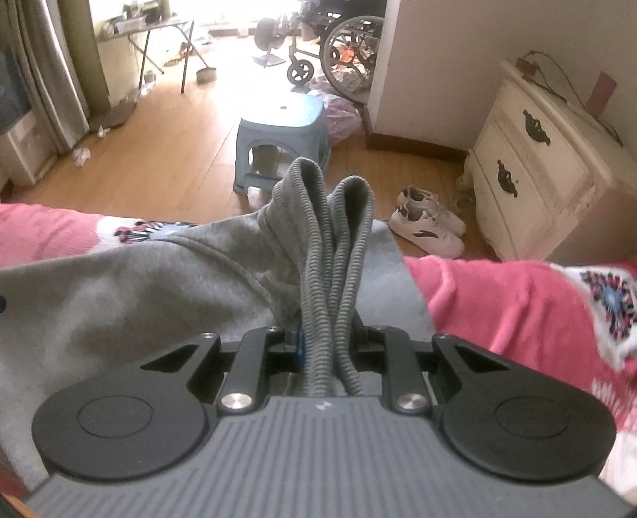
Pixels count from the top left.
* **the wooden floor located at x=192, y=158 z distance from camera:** 41.0 inches
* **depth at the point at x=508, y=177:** 26.5 inches
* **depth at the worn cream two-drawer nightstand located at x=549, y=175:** 19.6 inches
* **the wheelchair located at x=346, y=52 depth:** 49.9 inches
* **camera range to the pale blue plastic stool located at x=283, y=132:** 28.9 inches
